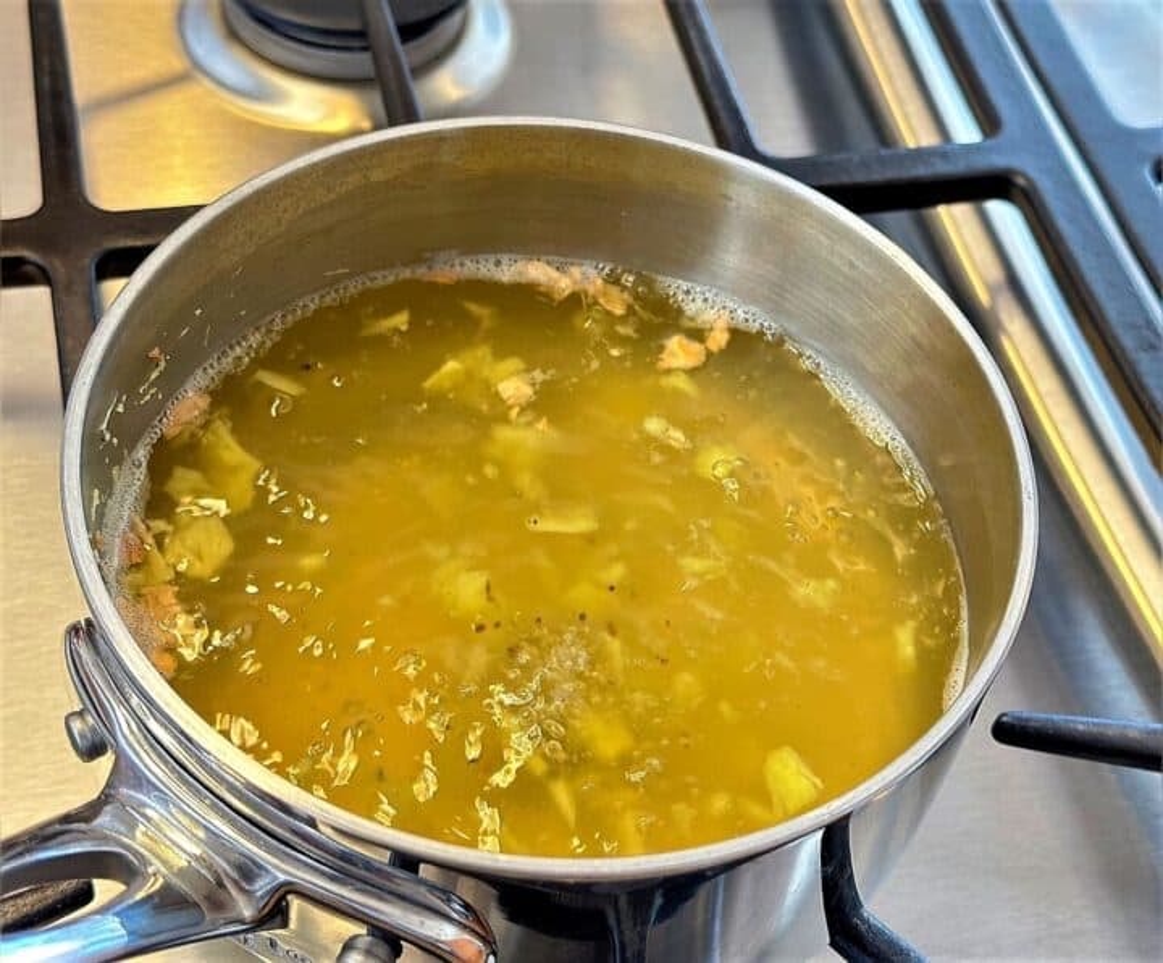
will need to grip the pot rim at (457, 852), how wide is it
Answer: 7.0 inches.
